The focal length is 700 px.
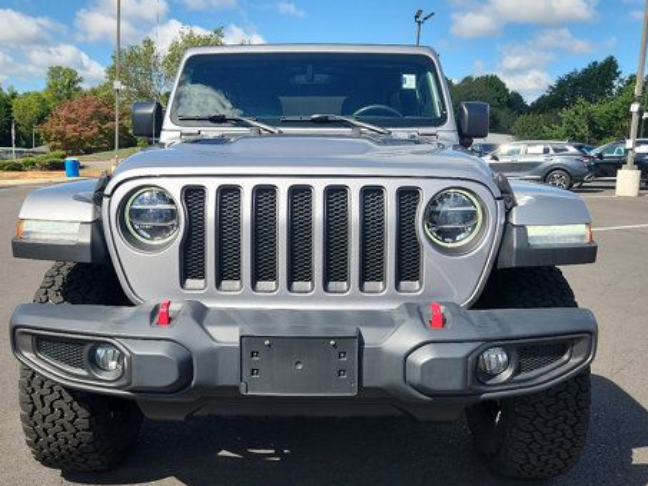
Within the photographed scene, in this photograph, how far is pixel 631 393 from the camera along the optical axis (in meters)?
4.05

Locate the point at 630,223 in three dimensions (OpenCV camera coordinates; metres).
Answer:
(5.46, -0.35, 12.69)

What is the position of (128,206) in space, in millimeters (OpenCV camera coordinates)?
(-708, -132, 2531)

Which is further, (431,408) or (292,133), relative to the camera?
(292,133)

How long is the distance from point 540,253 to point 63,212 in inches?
68.7

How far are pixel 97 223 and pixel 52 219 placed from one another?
18cm

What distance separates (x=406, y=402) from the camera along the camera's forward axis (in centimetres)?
229

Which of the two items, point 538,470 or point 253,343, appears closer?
point 253,343

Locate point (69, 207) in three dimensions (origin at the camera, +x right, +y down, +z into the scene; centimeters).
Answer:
(-94, -13, 258)

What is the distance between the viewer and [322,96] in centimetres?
393

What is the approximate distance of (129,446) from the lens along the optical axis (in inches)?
122

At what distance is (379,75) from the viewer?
404 centimetres

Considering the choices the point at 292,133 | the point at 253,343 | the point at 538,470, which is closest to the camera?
the point at 253,343

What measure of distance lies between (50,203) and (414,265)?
4.48ft

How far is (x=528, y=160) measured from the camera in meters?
19.9

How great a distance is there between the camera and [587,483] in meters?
2.97

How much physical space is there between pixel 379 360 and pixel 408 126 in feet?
6.13

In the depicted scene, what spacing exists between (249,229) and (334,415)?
70 centimetres

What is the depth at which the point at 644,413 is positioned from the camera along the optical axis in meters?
3.76

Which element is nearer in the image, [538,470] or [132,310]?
[132,310]

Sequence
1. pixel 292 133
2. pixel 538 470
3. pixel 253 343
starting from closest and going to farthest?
pixel 253 343
pixel 538 470
pixel 292 133

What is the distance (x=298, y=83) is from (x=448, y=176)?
1.69 metres

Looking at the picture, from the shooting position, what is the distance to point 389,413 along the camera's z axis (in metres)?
2.43
